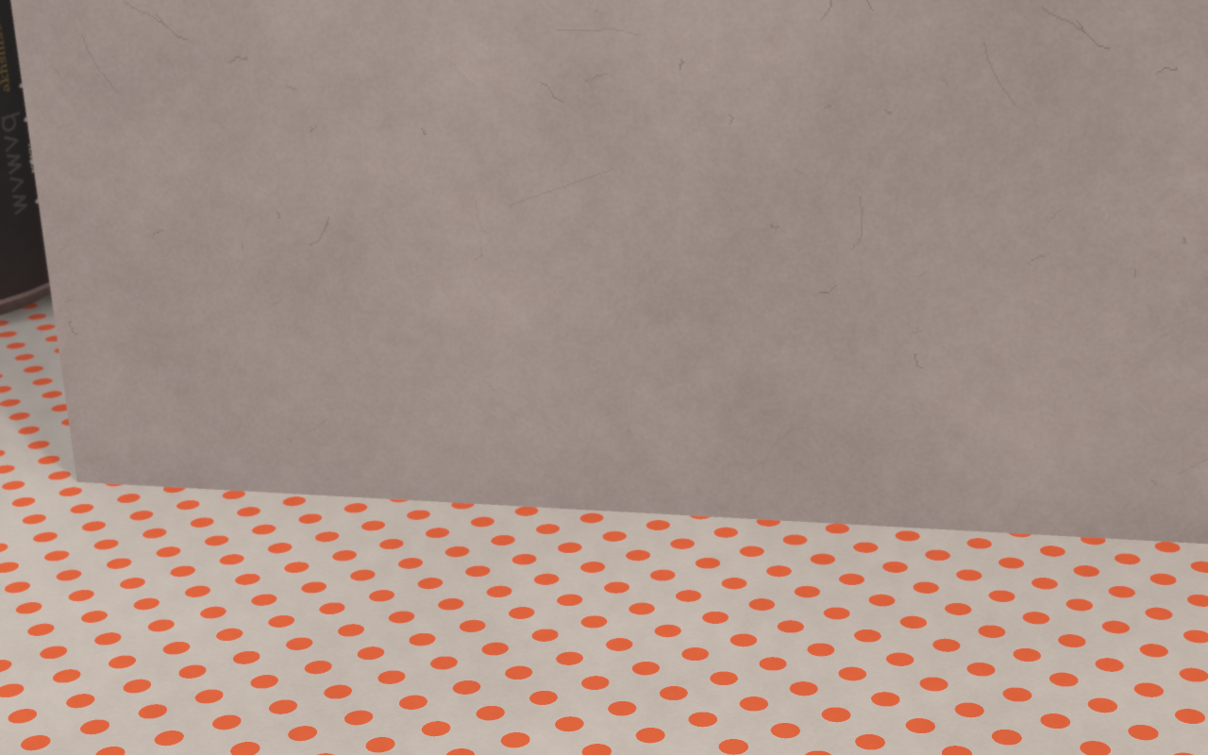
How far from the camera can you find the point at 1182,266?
1.039 ft

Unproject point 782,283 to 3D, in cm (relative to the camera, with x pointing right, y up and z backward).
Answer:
(2.9, 1.5, -33.0)

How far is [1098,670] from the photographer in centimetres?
29.5

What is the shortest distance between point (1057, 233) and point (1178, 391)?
0.107 ft

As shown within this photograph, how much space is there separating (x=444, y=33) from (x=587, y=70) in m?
0.02

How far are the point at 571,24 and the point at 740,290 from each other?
5.1cm

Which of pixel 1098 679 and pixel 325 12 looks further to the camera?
pixel 325 12

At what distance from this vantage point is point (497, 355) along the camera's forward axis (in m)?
0.34

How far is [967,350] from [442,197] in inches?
3.54

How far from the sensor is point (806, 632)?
1.013 ft

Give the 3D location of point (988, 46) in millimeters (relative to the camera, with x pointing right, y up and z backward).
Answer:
(59, 51, -310)

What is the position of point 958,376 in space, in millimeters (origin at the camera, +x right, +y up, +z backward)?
(58, 0, -330)

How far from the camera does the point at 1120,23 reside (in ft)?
1.00

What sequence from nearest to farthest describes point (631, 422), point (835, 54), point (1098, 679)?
1. point (1098, 679)
2. point (835, 54)
3. point (631, 422)

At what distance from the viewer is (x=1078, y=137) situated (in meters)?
0.31

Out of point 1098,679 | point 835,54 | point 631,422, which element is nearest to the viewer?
point 1098,679

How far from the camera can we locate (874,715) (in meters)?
0.28

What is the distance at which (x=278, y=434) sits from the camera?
0.36 metres

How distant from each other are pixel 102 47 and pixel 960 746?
180 millimetres

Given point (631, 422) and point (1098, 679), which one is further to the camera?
point (631, 422)

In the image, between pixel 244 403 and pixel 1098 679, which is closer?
pixel 1098 679

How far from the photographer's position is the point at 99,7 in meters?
0.34

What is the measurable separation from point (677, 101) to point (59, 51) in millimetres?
105
